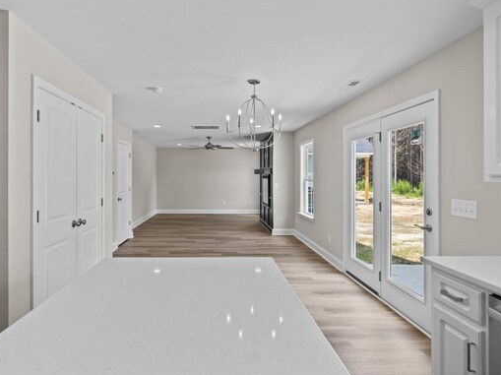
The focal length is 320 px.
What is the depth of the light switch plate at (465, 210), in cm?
229.3
